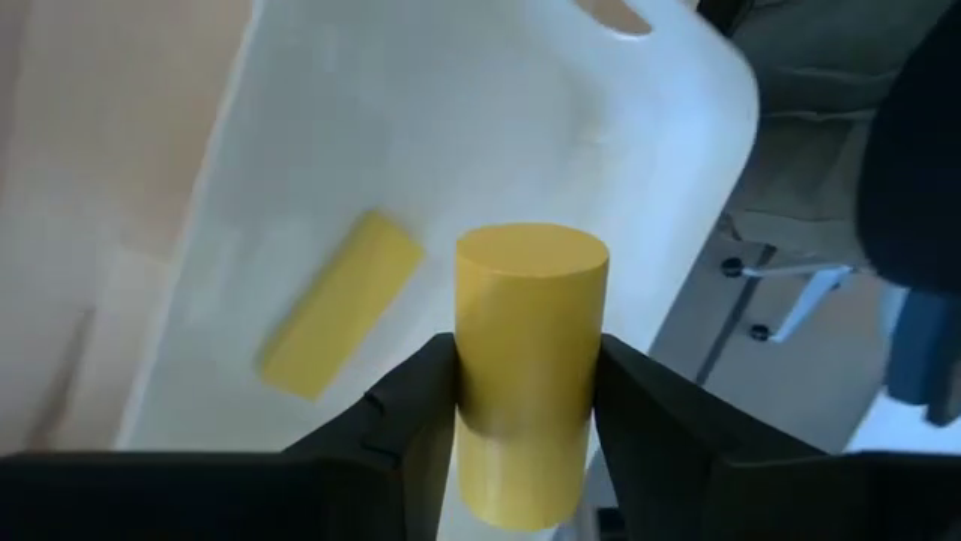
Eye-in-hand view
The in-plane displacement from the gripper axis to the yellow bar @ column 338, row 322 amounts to 0.07m to the left and 0.03m down.
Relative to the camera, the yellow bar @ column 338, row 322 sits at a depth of 0.20m.
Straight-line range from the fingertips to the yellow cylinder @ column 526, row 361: 0.02m.
